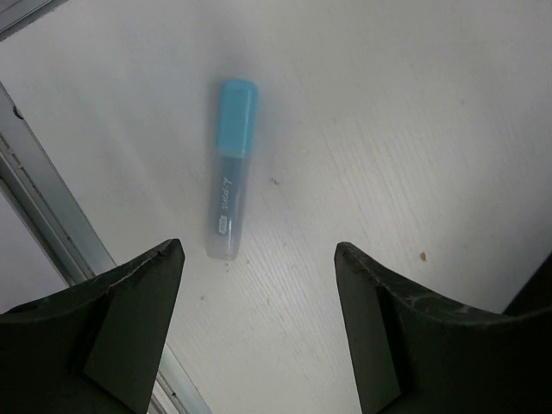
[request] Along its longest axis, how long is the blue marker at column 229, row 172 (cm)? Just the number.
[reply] 12.0
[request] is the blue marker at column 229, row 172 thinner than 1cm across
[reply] no
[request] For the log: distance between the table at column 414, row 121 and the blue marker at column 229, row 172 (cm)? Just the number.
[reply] 12.4
